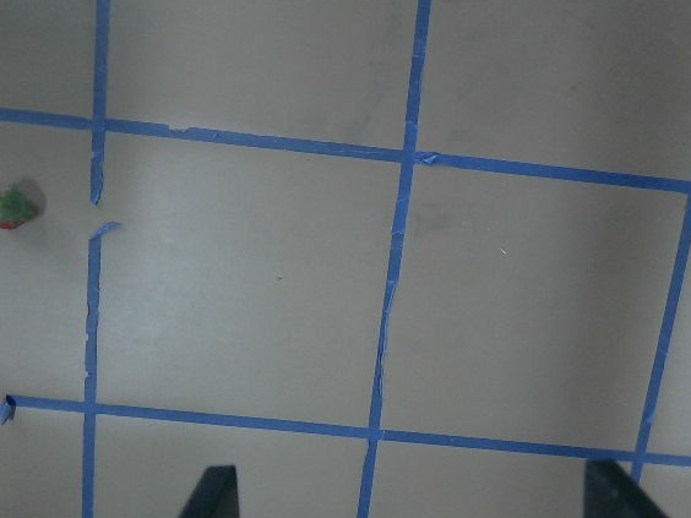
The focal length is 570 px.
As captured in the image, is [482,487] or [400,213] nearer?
[400,213]

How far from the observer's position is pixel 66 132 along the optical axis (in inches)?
17.77

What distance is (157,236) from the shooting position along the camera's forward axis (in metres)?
0.463

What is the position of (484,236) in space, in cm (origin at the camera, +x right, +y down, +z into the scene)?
(11.3, -1.8, 46.0)

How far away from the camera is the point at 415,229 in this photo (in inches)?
18.09

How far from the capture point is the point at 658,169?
0.449 m

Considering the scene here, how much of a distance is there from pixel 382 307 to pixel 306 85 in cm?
18.7

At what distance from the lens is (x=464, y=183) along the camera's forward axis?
1.486 ft

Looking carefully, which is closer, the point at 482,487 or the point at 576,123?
the point at 576,123

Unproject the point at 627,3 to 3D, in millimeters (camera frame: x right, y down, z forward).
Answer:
(215, -195, 429)

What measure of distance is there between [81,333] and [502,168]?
37.0cm

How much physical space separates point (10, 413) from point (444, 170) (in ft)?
1.369

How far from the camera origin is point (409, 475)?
0.495m

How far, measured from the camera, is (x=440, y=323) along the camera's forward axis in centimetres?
47.2

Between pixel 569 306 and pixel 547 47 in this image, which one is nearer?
pixel 547 47

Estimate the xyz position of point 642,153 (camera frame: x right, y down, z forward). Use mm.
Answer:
(237, -84, 447)

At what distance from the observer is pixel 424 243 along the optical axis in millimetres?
461

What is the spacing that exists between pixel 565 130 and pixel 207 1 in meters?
0.291

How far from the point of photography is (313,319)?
0.473m

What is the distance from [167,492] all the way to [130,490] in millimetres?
32

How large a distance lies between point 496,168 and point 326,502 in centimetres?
32.3
